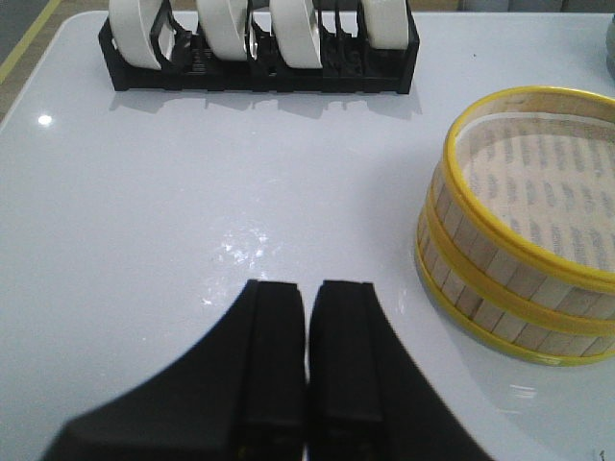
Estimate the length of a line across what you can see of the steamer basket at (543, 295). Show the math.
True size ≈ 22.4 cm
Edge pixels: (515, 88), (515, 354)
Size in the image = 354 - 88 = 266 px
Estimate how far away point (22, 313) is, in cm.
42.1
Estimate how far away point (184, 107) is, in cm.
62.4
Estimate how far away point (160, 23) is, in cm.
63.4
